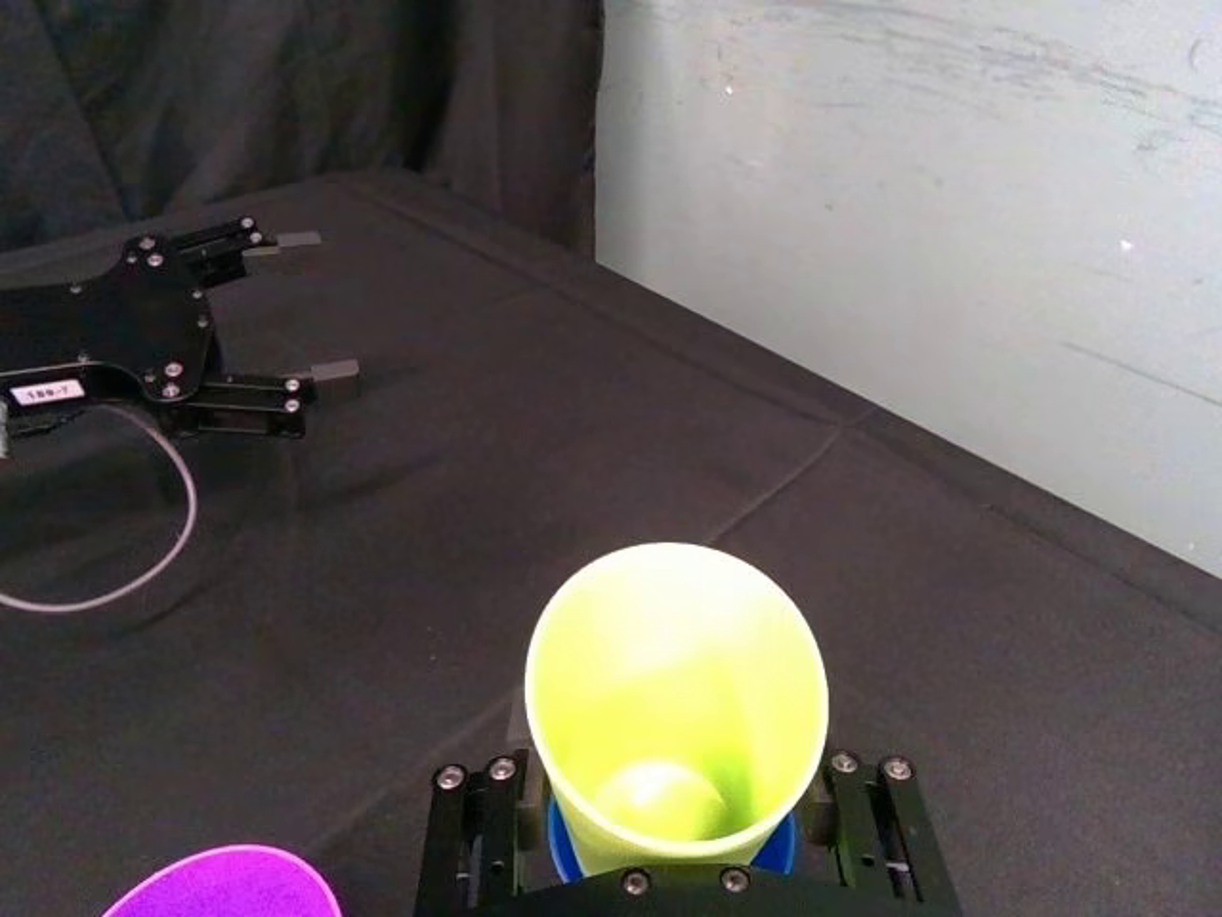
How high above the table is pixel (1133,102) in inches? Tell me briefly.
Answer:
It's 5.3 inches up.
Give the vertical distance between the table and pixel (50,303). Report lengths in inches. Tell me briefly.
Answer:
It's 5.2 inches up.
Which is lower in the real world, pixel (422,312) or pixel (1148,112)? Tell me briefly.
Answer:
It's pixel (422,312).
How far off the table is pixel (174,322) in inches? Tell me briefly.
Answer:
Its height is 4.8 inches.
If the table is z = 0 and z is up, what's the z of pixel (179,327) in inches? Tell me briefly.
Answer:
It's 4.8 inches up.
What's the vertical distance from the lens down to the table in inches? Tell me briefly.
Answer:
The camera is at 10.9 inches.
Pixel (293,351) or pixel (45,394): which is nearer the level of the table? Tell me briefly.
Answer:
It's pixel (293,351).
